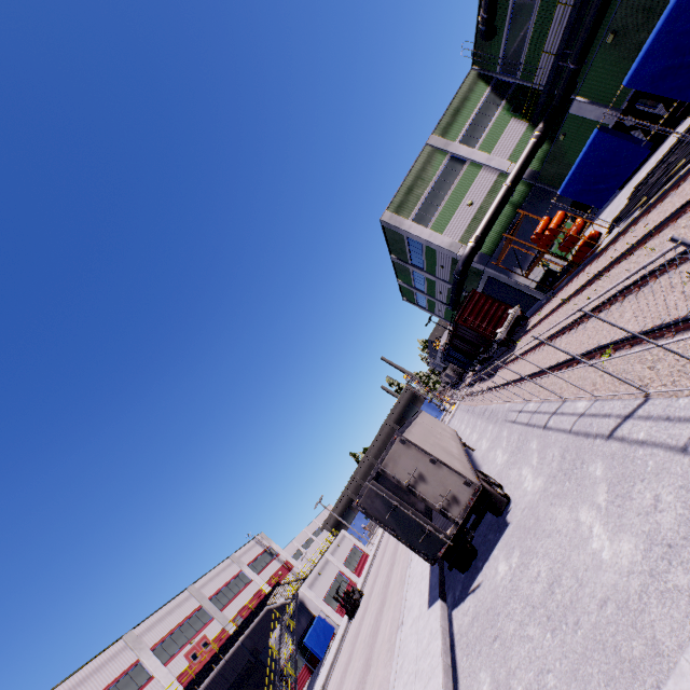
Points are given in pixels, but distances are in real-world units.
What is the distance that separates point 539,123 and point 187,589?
5607 centimetres

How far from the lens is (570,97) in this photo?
28.6 meters

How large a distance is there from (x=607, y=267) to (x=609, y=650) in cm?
1255

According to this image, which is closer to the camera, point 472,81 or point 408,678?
point 408,678

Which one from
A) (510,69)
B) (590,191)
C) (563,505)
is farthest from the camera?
(510,69)

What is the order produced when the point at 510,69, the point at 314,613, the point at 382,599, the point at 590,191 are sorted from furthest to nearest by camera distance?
the point at 314,613 → the point at 510,69 → the point at 382,599 → the point at 590,191

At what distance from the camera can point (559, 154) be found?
80.8 ft

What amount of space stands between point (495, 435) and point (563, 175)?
69.4 feet

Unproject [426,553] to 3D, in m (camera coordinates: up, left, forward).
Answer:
(-6.03, -2.35, 9.98)

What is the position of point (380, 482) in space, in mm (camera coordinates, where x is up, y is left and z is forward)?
(-5631, -1435, 14133)

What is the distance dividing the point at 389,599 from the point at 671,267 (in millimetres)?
19585

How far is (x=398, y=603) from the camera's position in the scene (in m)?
16.3

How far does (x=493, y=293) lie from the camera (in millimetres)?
33281

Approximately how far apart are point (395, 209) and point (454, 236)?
230 inches

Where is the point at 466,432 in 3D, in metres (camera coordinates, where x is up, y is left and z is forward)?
(-7.33, -10.11, 28.77)

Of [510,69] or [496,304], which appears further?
[510,69]

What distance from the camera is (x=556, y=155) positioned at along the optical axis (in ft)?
81.4

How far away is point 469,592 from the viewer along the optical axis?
9.82m

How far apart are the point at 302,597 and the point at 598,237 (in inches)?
1514

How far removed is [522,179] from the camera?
28453 mm

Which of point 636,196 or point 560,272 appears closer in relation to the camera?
point 636,196

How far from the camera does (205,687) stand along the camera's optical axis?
95.9 feet

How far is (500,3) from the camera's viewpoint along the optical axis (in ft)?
83.6
